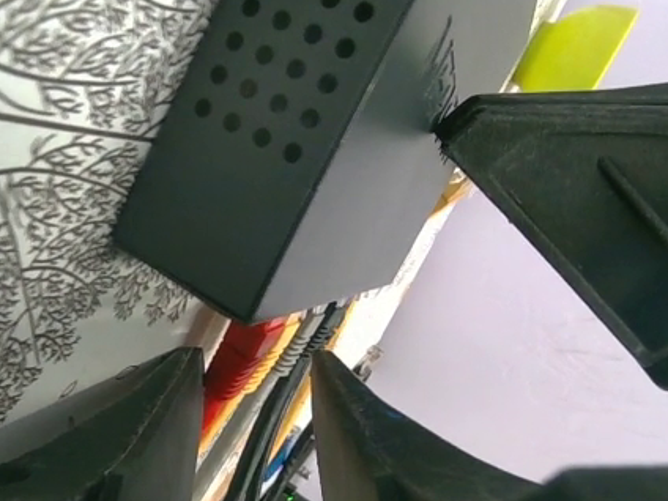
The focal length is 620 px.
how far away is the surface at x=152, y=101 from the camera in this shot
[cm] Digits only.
8.3
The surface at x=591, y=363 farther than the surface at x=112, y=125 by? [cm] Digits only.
62.3
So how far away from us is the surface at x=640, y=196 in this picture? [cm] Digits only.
15.5
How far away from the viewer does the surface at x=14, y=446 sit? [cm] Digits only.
9.3
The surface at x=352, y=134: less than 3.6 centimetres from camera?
no
